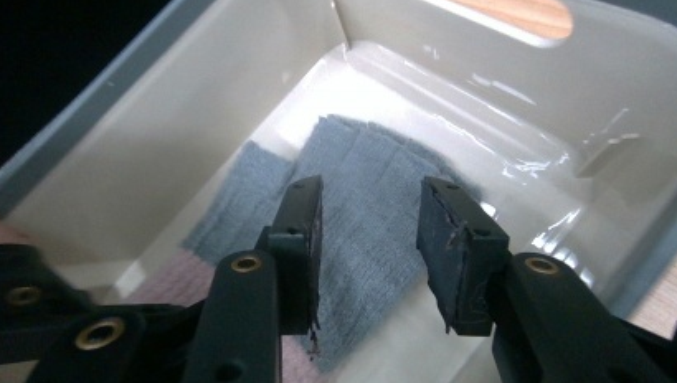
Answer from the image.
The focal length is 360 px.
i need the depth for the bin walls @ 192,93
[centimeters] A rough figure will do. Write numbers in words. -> nineteen centimetres
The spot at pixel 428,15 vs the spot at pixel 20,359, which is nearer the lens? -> the spot at pixel 20,359
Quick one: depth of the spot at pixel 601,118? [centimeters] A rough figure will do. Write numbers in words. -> fourteen centimetres
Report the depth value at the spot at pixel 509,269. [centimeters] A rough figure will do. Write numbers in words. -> seven centimetres
